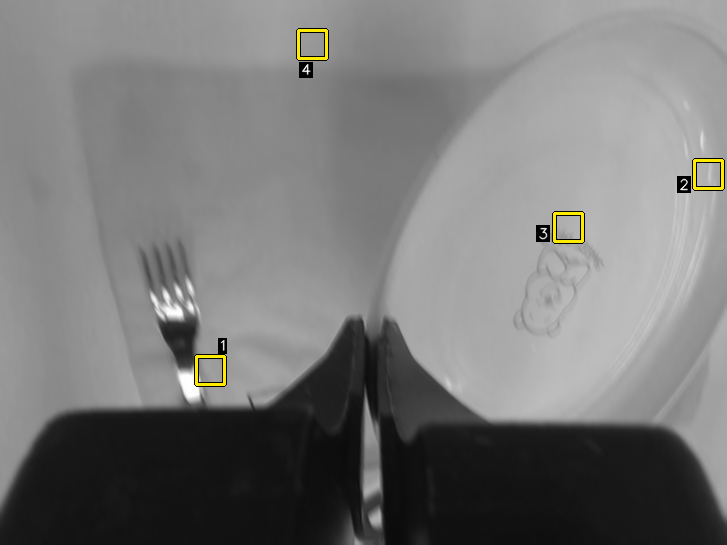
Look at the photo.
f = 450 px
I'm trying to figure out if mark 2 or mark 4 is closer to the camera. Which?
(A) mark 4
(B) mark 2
(B)
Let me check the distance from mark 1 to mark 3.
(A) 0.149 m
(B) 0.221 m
(B)
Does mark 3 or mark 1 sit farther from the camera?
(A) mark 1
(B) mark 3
(A)
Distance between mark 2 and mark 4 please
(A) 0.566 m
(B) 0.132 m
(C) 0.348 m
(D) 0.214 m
(D)
